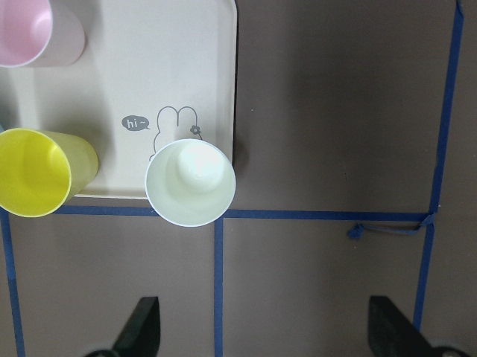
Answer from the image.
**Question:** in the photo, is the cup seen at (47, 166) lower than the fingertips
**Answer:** No.

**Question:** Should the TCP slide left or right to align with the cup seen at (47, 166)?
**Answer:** Left.

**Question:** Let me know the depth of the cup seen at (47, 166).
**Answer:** 34.7 centimetres.

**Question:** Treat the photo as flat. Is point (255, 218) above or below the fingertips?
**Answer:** Above.

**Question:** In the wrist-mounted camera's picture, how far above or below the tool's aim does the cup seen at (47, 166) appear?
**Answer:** Up by 4.9 centimetres.

